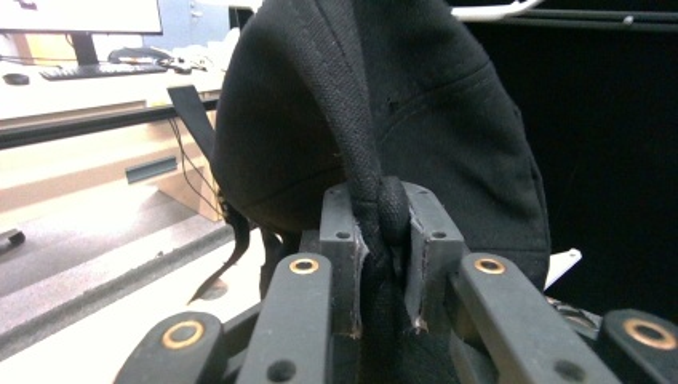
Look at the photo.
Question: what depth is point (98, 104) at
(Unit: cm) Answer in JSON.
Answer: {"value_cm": 124.1}

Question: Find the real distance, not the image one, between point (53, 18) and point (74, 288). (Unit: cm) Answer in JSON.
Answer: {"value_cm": 102.3}

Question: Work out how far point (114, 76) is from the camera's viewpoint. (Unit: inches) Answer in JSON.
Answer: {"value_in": 53.0}

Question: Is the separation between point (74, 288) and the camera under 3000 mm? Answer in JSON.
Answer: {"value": true}

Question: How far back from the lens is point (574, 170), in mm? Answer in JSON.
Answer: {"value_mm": 1039}

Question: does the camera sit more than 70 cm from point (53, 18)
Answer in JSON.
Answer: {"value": true}

